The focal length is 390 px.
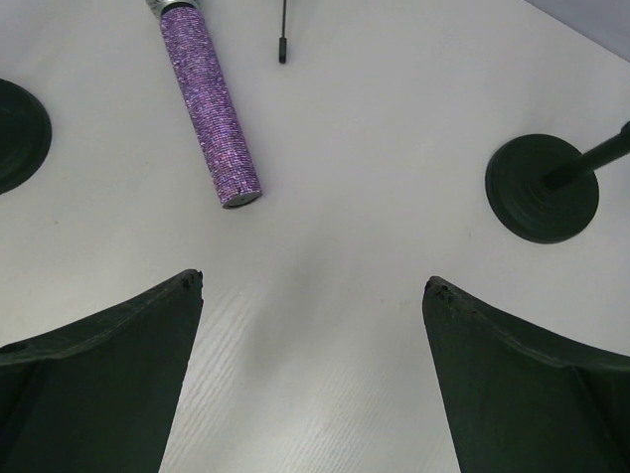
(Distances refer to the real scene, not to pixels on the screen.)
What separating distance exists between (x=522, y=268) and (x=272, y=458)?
272mm

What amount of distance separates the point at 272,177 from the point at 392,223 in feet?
0.382

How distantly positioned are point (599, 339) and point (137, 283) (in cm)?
41.1

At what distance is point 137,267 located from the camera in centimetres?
32.5

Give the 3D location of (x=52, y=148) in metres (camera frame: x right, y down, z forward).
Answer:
(-0.233, -0.078, 0.342)

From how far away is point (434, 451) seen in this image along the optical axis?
1.029 feet

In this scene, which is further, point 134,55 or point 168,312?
point 134,55

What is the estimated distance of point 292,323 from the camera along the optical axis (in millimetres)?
327

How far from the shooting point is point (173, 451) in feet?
0.971

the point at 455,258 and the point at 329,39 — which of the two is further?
the point at 329,39

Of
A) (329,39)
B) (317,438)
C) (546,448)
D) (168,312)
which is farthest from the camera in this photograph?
(329,39)

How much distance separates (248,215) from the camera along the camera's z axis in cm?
34.5

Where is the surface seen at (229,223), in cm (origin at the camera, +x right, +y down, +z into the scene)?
(-7.5, -1.2, 34.1)

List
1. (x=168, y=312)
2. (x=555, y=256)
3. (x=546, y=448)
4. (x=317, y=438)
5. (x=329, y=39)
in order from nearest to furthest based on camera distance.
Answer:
1. (x=546, y=448)
2. (x=168, y=312)
3. (x=317, y=438)
4. (x=555, y=256)
5. (x=329, y=39)

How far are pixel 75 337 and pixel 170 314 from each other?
3.6 cm

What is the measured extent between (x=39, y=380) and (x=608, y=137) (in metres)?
0.504

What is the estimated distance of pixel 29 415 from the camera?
0.205ft

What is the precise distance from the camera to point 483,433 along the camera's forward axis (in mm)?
94

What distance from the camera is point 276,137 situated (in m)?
0.365

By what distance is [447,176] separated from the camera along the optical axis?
1.220ft

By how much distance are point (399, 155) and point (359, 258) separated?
0.110 meters

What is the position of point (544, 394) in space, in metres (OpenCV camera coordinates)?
(0.041, 0.028, 0.069)

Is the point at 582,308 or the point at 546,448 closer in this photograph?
the point at 546,448
